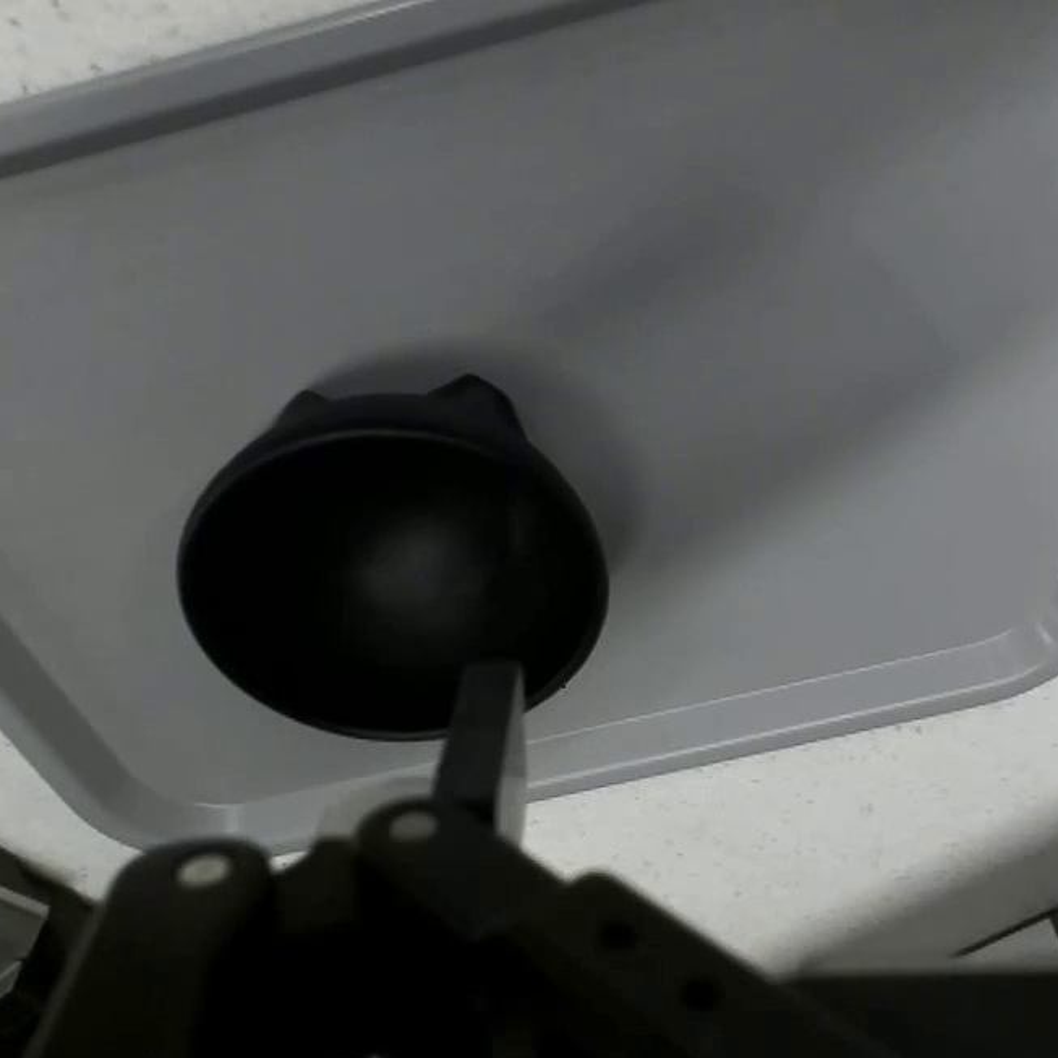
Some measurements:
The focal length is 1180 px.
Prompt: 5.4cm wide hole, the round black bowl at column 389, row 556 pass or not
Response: no

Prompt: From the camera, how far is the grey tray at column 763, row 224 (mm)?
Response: 344mm

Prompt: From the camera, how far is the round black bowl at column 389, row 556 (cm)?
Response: 35.9cm

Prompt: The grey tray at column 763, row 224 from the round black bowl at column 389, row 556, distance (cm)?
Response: 14.8cm

